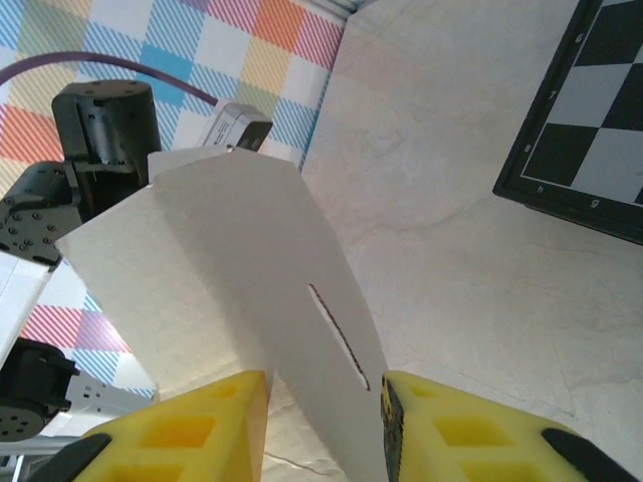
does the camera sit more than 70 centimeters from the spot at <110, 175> no
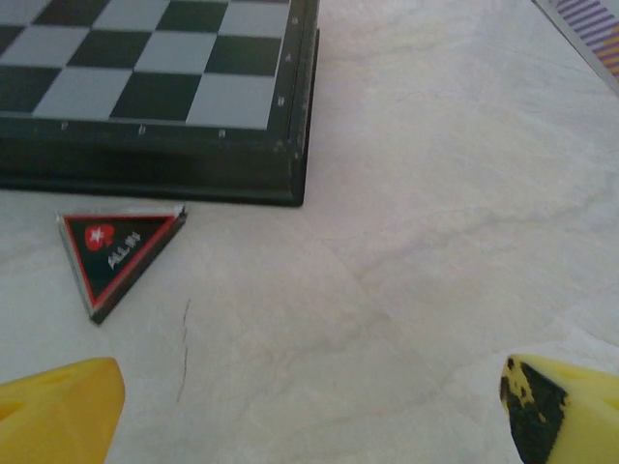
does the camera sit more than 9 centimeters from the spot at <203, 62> yes
